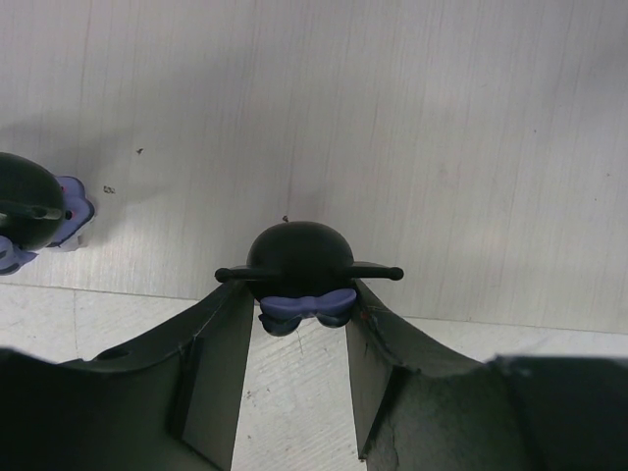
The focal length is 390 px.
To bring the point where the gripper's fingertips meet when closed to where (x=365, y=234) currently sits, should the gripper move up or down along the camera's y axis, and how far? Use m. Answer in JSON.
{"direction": "up", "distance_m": 0.020}

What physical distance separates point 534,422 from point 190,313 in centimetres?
8.8

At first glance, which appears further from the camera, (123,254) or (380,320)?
(123,254)

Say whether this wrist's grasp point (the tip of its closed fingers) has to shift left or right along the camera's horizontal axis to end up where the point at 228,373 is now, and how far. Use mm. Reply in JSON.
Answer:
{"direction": "left", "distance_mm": 18}

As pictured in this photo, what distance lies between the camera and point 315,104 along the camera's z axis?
6.70 inches

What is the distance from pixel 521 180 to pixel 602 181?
48 mm

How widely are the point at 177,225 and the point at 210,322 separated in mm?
82

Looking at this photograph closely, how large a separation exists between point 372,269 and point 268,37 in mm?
112

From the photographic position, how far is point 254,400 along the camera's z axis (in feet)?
0.802

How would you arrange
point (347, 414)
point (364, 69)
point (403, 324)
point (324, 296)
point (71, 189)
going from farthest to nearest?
point (347, 414), point (364, 69), point (71, 189), point (324, 296), point (403, 324)

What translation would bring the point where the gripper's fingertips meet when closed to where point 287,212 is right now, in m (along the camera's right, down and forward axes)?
(-0.006, -0.029, 0.023)

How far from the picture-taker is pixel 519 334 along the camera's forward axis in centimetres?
27.4

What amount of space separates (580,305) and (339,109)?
165 mm

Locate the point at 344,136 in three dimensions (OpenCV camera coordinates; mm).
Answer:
(15, -46, 174)

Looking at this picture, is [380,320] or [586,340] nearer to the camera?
[380,320]

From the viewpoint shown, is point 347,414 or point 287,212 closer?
point 287,212

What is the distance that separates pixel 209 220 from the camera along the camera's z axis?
16.7cm

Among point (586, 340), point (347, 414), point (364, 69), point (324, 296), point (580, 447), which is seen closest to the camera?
point (580, 447)

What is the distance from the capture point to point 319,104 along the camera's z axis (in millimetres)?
171

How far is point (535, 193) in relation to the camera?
0.634 feet

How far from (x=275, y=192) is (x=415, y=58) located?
90 mm

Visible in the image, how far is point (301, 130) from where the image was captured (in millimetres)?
170

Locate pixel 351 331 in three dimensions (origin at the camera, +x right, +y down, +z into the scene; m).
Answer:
(0.012, 0.028, 0.119)

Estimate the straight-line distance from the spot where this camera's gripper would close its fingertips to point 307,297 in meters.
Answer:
0.032

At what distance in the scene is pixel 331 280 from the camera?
4.69 inches

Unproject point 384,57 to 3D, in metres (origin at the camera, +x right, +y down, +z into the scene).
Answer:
(0.033, -0.083, 0.173)

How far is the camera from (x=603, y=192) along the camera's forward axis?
20.0 cm
